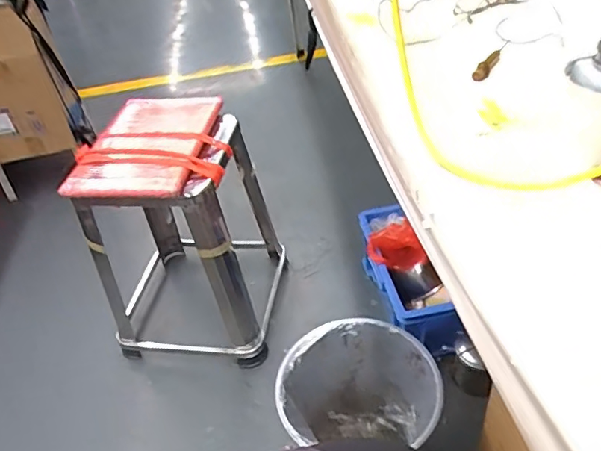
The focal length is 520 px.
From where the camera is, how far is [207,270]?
5.053ft

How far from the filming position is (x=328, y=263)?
1491 mm

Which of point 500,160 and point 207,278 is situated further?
point 207,278

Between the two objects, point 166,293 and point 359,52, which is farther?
point 166,293

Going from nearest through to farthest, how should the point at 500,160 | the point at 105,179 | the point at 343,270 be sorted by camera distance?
the point at 500,160 < the point at 105,179 < the point at 343,270

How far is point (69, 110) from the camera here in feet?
7.498

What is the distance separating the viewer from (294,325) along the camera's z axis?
141.5cm

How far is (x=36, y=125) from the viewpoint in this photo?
72.85 inches

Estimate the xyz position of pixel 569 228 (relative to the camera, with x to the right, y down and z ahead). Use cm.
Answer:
(20.4, 0.2, 39.5)

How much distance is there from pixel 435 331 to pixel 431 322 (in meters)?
0.024

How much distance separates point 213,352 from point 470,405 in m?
0.613

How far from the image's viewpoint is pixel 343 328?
0.958 metres

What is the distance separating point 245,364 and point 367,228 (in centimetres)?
45.6

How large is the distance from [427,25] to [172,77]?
226.6cm

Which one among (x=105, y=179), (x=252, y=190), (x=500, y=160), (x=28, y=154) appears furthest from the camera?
(x=28, y=154)

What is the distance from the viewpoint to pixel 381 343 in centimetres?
97.9

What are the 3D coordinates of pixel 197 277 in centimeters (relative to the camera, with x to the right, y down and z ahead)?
(-30.7, 15.5, 154.8)

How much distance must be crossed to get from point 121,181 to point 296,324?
642mm

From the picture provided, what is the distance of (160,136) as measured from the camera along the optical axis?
43.26 inches

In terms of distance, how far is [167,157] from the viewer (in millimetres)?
1065

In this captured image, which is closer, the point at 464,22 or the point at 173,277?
the point at 464,22

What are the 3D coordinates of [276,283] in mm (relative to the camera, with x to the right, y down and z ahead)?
(-69, 166, 1491)

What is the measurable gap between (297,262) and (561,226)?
3.751 ft
